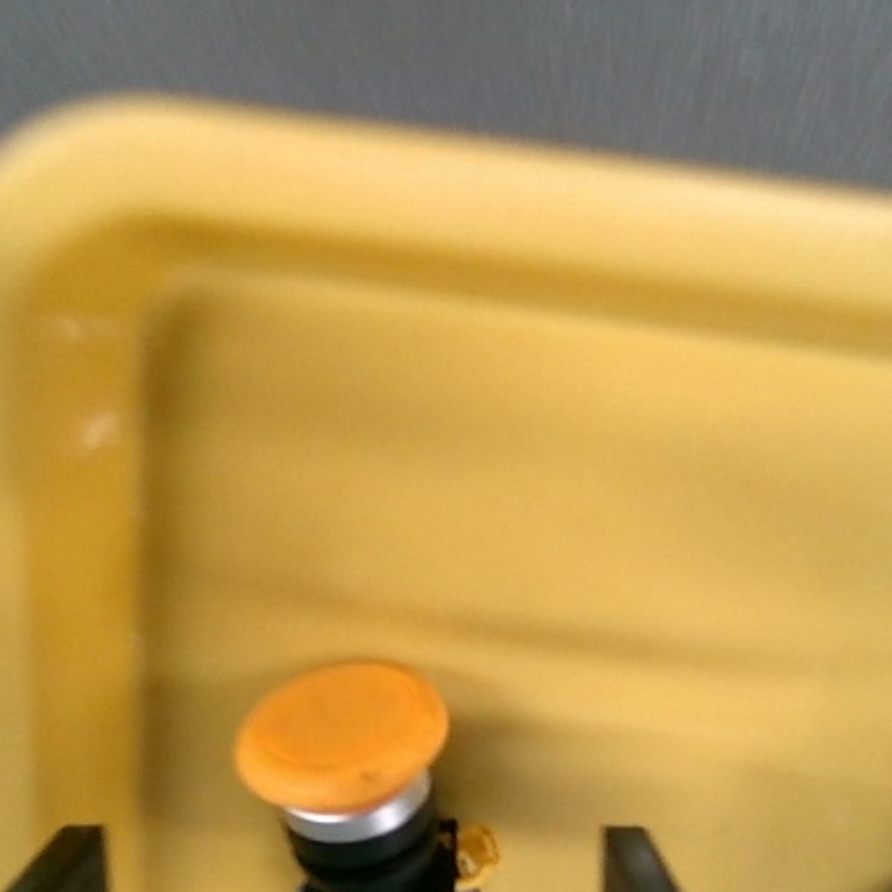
Q: How wide do my fingers need to spread to hold the orange button at (338, 739)?
A: Roughly 38 mm
Q: Say the depth of the orange button at (338, 739).
A: Roughly 162 mm
